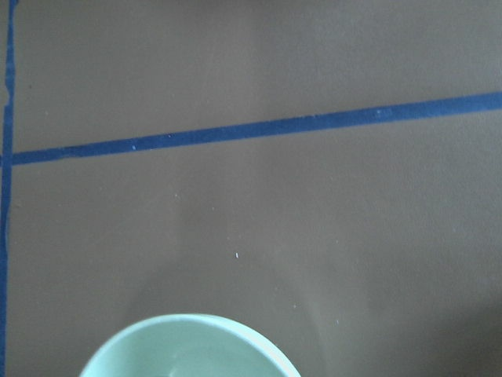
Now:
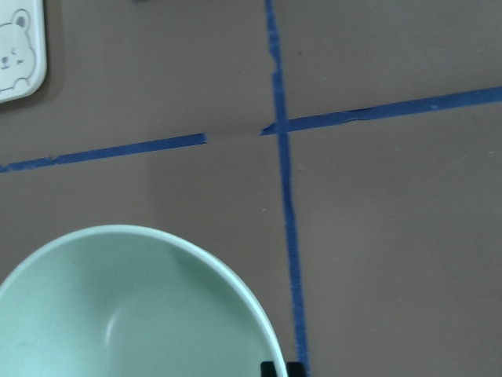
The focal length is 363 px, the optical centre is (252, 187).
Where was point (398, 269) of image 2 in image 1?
[92, 314]
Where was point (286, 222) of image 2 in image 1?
out of view
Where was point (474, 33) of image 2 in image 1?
[170, 79]
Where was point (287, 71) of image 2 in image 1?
[17, 103]
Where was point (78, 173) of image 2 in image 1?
out of view
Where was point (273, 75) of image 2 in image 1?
[5, 107]
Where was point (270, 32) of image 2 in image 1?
[7, 64]
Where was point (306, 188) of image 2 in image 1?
[20, 225]
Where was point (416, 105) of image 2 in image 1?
[119, 145]
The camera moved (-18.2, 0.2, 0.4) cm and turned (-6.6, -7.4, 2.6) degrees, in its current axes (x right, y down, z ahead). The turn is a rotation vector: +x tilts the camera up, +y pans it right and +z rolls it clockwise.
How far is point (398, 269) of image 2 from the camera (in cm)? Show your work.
In image 1: (92, 314)
Lens distortion: small
With the camera's turn undone = (92, 314) rotated by (6.6, 7.4, -2.6) degrees = (154, 270)
Parallax in x = 154 - 398 = -244 px
Pixels from centre = 154 - 252 = -98 px
Depth = (focal length · move right - pixels from centre · move ahead) / parallax = (363 · (-18.2) - (-98) · 0.4) / (-244) = (-6606.6 - (-39.2)) / (-244) = -6567.4 / (-244) = 26.9 cm
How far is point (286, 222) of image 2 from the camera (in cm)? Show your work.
In image 1: out of view, so can't triangulate
Depth by eye ≈ 30.0 cm
